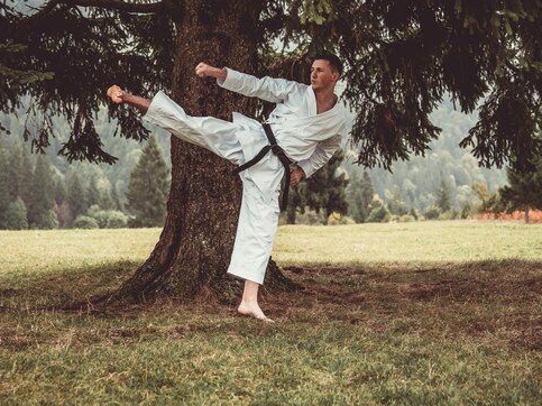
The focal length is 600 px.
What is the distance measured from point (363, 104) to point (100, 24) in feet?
14.6

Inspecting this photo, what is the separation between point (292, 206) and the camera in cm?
4105

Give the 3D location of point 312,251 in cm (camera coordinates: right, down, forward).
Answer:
(106, 125, 1538)

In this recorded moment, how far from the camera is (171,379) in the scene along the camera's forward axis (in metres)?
3.36

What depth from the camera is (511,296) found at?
6.72 m

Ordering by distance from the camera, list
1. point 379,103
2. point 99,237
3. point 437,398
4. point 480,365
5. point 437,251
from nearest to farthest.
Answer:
point 437,398 → point 480,365 → point 379,103 → point 437,251 → point 99,237

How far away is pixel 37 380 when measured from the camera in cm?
327

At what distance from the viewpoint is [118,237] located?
20.2m

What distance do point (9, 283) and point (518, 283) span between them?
22.6ft

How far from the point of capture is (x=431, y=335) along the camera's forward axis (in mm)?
4678

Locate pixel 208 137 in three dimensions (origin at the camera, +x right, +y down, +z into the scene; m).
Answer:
(-0.54, -0.56, 5.15)

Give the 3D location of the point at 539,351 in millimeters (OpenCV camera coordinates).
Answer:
(1864, 1034, 4210)

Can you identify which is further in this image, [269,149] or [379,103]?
[379,103]

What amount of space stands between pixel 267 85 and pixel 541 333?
3030 mm

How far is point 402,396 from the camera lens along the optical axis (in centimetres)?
319

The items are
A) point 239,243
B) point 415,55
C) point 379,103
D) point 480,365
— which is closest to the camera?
point 480,365

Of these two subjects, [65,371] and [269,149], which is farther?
[269,149]

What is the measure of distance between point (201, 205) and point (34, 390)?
3.44 metres

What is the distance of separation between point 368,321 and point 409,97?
4784mm

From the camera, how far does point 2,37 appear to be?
789 centimetres

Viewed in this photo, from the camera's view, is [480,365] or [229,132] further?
[229,132]

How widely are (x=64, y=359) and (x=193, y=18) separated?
4.20 m

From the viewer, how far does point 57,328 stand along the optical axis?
15.1ft
